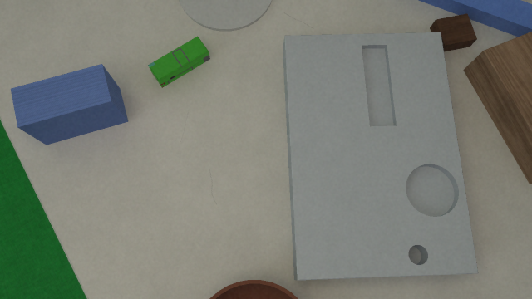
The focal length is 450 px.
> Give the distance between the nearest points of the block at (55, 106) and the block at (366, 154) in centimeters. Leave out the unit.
14.8
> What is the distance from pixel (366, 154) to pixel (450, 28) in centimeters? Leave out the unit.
16.2
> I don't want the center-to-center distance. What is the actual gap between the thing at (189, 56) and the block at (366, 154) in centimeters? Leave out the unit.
7.2
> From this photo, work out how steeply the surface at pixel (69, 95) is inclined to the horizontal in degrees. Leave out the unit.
0
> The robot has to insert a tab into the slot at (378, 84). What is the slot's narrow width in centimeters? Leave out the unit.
2.4
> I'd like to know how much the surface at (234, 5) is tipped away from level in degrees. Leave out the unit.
0
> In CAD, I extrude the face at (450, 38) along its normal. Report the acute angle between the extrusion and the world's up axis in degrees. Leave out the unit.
0
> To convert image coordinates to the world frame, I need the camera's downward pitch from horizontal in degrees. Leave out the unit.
74
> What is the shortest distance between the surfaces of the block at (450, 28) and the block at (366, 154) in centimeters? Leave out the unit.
0.7
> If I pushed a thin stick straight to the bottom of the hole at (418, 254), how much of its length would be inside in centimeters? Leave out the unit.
1.6
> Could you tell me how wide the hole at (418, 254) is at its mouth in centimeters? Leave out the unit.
1.6
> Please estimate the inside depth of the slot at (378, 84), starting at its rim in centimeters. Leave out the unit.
0.7
